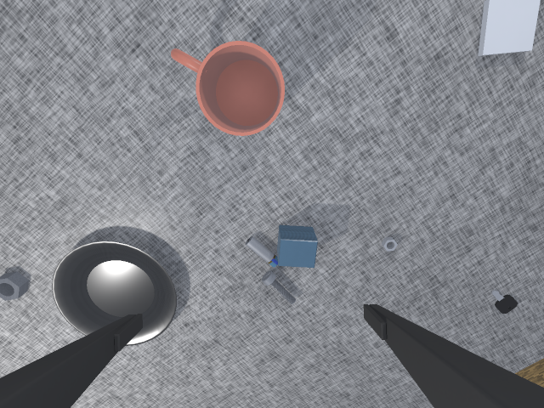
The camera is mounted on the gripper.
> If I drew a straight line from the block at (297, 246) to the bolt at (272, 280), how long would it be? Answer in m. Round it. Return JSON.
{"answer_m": 0.07}
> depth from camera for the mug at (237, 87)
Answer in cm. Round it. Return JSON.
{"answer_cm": 34}
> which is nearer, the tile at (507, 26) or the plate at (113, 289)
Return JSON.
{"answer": "tile"}
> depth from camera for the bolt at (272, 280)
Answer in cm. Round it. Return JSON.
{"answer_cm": 40}
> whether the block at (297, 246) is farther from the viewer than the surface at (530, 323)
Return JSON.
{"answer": false}
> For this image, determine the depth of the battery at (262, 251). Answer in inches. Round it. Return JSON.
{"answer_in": 15}
